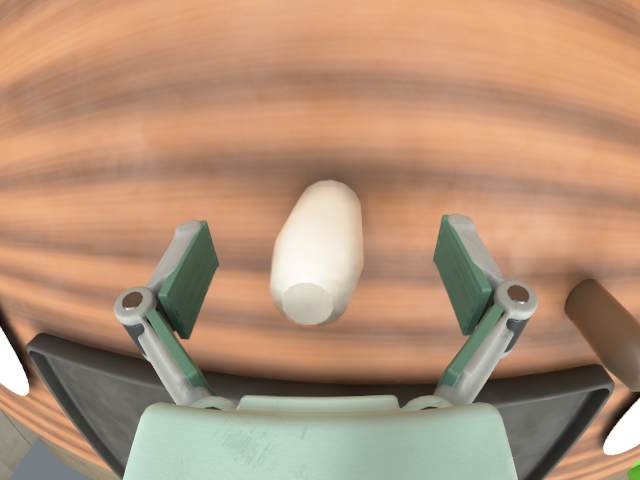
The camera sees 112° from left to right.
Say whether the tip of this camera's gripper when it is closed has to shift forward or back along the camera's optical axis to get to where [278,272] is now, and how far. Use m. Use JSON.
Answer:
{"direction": "back", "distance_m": 0.036}

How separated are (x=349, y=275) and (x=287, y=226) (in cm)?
3.2

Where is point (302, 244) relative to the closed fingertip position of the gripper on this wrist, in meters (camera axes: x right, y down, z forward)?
(-0.008, 0.002, -0.031)

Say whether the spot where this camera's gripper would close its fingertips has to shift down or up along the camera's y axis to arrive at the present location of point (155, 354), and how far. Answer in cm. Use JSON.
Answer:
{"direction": "down", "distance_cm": 3.4}

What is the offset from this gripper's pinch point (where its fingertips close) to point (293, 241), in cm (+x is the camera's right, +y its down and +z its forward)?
(-1.1, 0.1, -2.7)

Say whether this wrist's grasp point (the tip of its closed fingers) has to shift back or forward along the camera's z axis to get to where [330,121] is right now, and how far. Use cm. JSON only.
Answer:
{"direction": "forward", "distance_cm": 2.5}

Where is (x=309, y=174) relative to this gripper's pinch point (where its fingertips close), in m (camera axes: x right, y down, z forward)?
(-0.008, -0.035, 0.037)

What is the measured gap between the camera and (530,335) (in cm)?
20.2

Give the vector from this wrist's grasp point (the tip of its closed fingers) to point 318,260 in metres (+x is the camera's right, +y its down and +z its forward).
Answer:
(-0.002, 0.006, -0.038)

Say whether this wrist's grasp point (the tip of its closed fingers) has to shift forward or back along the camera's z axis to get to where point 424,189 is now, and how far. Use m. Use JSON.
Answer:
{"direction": "forward", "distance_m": 0.034}

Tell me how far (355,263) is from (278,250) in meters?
0.03

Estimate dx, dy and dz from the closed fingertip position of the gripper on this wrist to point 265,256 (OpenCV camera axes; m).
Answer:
(-0.035, 0.010, 0.060)

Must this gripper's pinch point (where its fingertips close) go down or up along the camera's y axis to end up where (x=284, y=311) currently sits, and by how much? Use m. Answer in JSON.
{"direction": "down", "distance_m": 0.023}

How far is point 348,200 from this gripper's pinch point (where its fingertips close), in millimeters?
27

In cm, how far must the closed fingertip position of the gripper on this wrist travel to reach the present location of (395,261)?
6.9

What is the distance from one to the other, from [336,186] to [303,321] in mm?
83

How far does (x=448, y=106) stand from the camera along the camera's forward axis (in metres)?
0.15

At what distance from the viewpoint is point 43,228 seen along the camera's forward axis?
210mm

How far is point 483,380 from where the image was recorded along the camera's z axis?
7.5 centimetres

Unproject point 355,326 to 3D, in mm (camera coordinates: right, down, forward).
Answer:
(23, 57, 211)
